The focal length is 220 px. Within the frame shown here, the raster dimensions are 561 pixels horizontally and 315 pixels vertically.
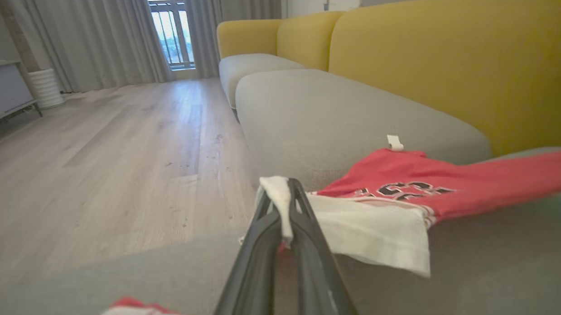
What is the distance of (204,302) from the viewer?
0.188 m

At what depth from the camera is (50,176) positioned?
1067 mm

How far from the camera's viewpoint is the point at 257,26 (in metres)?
2.278

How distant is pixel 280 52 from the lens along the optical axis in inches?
89.82

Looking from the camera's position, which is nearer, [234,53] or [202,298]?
[202,298]

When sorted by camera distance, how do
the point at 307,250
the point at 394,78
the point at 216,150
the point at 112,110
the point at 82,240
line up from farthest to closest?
the point at 112,110
the point at 216,150
the point at 394,78
the point at 82,240
the point at 307,250

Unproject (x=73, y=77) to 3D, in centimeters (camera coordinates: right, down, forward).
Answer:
(-255.9, -99.1, 269.0)

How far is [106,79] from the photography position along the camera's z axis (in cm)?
283.3

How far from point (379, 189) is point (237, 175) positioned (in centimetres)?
76.6

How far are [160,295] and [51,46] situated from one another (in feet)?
12.161

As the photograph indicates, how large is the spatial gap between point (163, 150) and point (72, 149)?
2.006 feet

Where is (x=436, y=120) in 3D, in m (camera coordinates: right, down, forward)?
(0.422, -0.101, 0.591)

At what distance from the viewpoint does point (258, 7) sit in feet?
9.688

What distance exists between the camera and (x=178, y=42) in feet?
9.869

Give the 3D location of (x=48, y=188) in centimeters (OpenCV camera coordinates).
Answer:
(-106.7, 14.4, 97.6)

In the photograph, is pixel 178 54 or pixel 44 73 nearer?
pixel 44 73

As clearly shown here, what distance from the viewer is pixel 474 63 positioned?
611mm

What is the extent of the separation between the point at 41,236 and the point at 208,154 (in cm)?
71.8

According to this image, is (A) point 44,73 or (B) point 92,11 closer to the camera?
(A) point 44,73

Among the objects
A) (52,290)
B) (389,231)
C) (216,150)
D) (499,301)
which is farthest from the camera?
(216,150)

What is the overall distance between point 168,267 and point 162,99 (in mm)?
2367

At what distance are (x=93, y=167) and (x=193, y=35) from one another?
94.95 inches

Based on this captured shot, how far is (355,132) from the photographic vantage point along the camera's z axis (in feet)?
1.718
